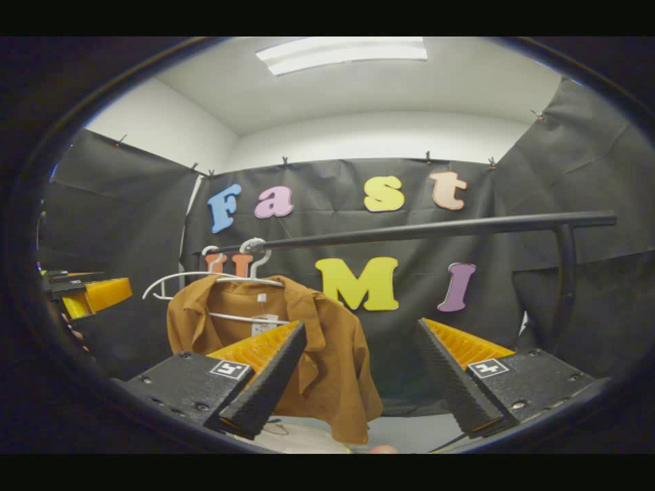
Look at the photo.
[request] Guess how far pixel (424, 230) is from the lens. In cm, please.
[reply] 18.8 cm from the camera.
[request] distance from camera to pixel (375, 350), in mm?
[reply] The depth is 943 mm.
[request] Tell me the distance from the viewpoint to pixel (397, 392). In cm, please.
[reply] I'd say 85.9 cm.
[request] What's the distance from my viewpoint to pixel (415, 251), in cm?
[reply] Estimated at 101.9 cm.
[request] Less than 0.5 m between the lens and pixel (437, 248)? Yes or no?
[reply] no
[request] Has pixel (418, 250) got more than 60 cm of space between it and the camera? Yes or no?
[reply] yes
